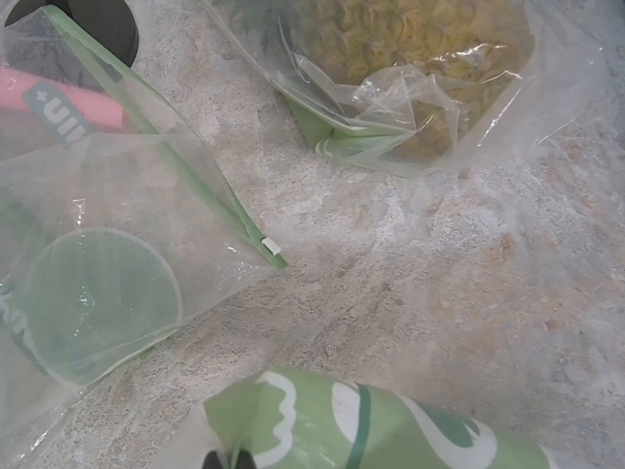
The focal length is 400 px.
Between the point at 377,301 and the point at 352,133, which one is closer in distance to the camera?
the point at 352,133

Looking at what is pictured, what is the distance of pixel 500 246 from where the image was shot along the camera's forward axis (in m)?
0.333

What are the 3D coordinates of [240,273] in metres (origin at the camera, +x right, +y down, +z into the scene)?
(-0.053, 0.026, 0.277)

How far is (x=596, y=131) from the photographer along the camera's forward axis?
386mm

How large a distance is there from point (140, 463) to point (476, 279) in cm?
26.2

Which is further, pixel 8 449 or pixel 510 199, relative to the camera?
pixel 510 199

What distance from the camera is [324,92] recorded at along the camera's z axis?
249 mm

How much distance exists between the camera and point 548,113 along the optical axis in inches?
15.03

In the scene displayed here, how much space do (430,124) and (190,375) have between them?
0.676ft

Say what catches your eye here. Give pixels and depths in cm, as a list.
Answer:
- bagged pineapple (400,25): 25.3 cm
- bagged pink microphone (26,94): 26.8 cm

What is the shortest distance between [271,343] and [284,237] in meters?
0.073

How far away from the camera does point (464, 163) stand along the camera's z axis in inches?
13.80

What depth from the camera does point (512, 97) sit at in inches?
10.17

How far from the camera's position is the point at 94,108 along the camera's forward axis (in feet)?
0.917

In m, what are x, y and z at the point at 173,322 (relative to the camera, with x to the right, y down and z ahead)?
(-0.097, 0.057, 0.258)

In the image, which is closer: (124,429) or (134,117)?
(124,429)

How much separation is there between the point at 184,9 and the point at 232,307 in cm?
25.9

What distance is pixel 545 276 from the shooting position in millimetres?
332
